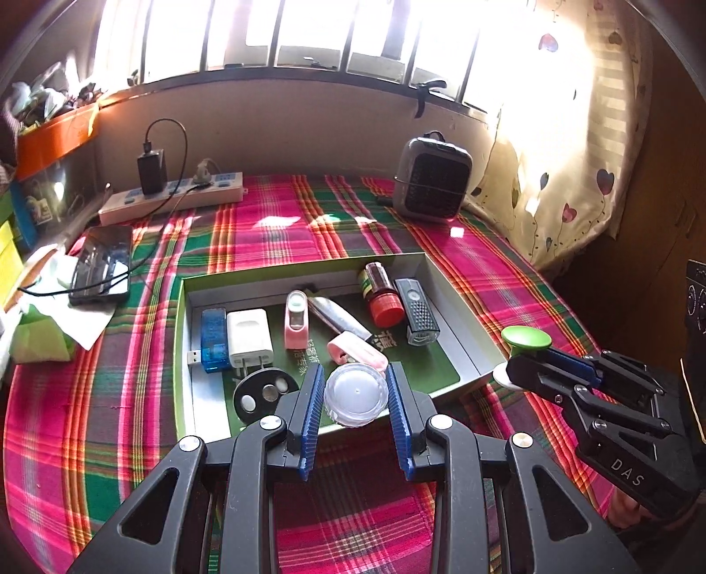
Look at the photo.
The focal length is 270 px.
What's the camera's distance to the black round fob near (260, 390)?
6.2in

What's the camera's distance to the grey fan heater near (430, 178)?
14.4in

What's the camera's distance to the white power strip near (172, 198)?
12.6in

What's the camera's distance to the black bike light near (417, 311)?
9.1in

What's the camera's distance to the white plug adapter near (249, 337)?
7.3in

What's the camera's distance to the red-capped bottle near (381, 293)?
9.1in

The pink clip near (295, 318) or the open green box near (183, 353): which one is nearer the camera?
The open green box

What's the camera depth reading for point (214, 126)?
15.6in

